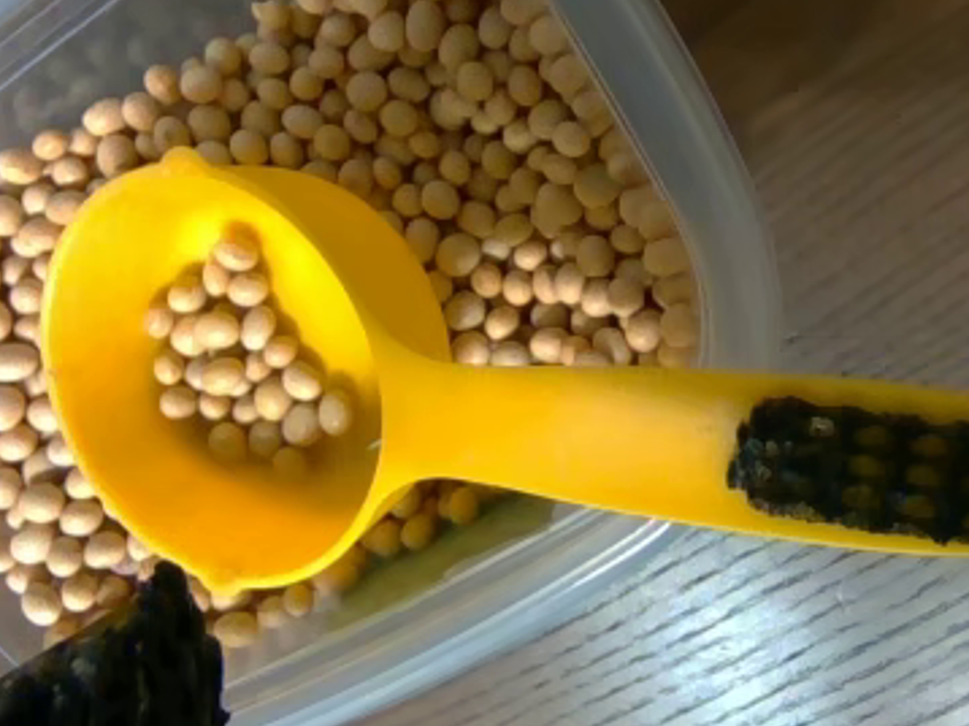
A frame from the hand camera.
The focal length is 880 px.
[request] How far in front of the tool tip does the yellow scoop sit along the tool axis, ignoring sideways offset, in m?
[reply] 0.028 m.
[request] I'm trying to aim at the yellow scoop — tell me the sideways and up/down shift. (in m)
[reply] 0.002 m left, then 0.007 m up.
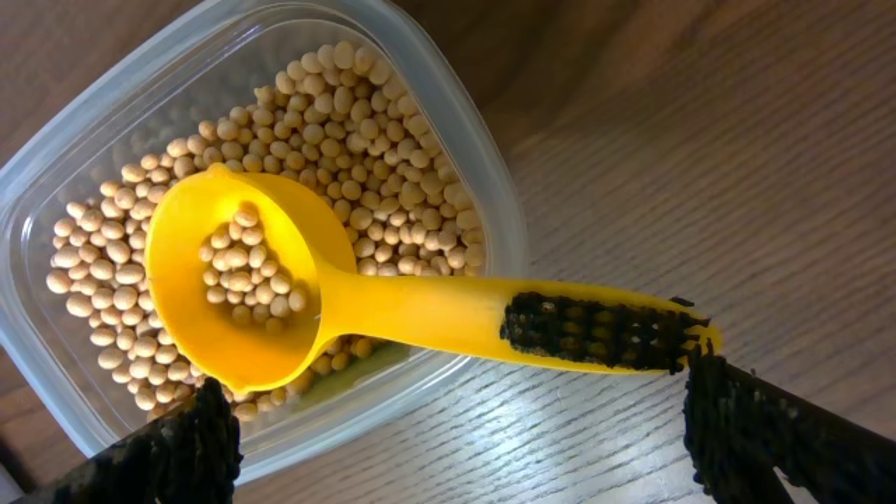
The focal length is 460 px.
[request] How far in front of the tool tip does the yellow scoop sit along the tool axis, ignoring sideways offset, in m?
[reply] 0.029 m.
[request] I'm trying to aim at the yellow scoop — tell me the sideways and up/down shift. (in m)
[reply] 0.003 m left, then 0.007 m up.
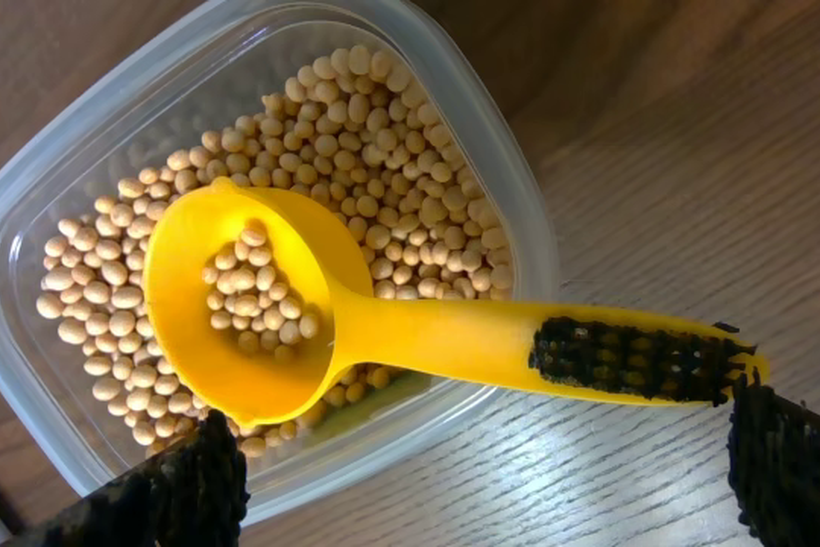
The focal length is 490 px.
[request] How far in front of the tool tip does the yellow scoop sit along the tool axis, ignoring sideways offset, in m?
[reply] 0.029 m.
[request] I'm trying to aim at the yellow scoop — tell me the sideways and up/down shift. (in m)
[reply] 0.003 m left, then 0.007 m up.
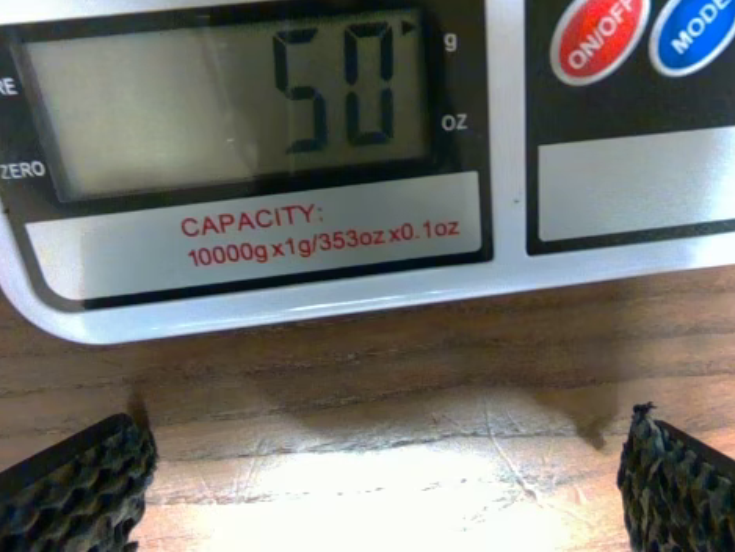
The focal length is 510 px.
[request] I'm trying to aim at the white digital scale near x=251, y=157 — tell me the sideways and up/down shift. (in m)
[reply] 0.018 m left, then 0.055 m up.
